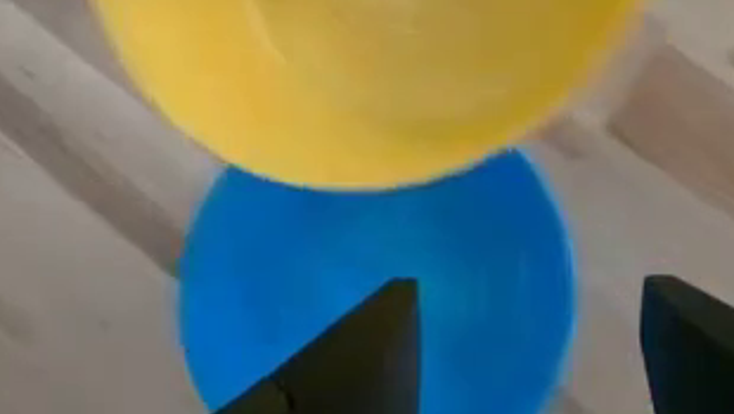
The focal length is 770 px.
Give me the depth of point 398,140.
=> Depth: 16 cm.
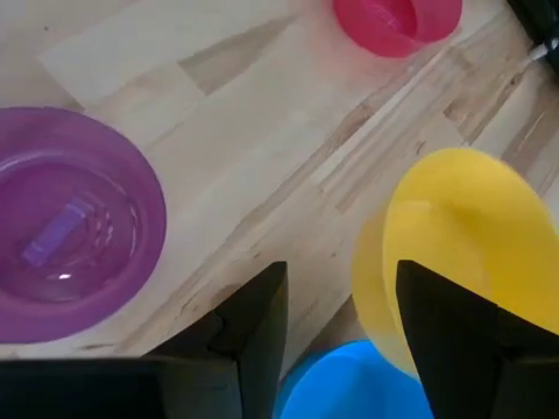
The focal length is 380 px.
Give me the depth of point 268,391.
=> Depth: 8 cm.
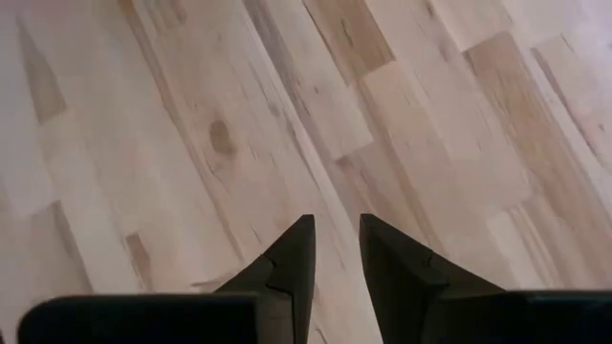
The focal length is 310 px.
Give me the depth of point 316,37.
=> Depth: 25 cm.
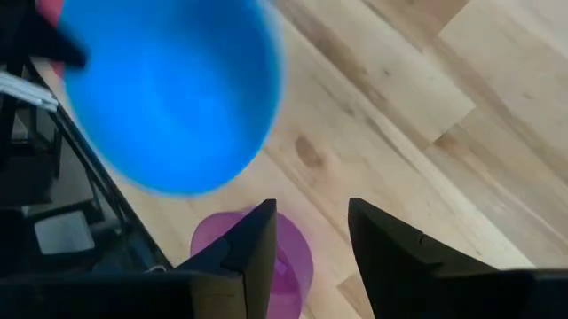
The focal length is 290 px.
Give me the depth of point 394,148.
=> Depth: 21 cm.
